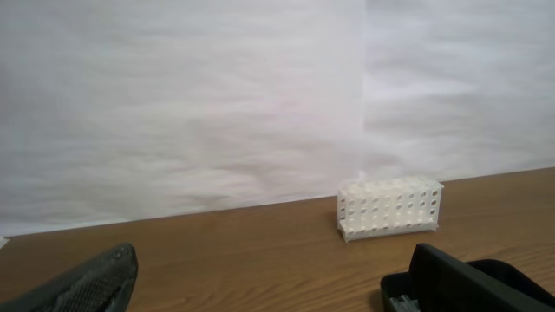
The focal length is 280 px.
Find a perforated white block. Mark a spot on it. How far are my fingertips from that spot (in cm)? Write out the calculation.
Where the fingertips would meet: at (272, 260), depth: about 9.6 cm
Perforated white block: at (390, 207), depth: about 51.0 cm
Forward = object depth - fingertip depth = 51.0 - 9.6 = 41.4 cm
Right of the fingertips: about 21.7 cm
Down from the fingertips: about 5.7 cm
Total distance = sqrt(forward^2 + right^2 + down^2) = sqrt(41.4^2 + 21.7^2 + 5.7^2) = 47.1 cm
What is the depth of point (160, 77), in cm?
55.6
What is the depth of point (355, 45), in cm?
58.3
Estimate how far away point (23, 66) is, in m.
0.522
